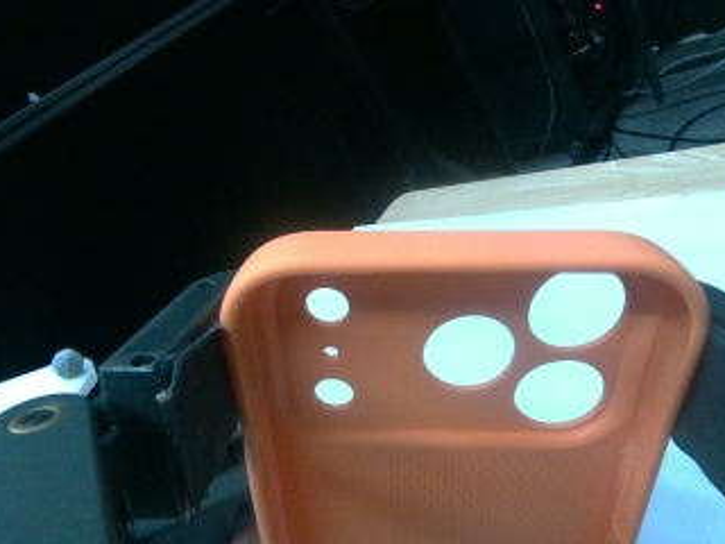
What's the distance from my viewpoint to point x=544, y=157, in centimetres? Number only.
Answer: 165
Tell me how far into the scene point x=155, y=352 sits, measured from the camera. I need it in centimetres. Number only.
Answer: 7
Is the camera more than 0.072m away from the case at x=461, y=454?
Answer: yes
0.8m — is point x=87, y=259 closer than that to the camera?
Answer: no
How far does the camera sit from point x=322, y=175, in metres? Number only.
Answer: 1.45
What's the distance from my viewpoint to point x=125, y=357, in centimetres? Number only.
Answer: 7
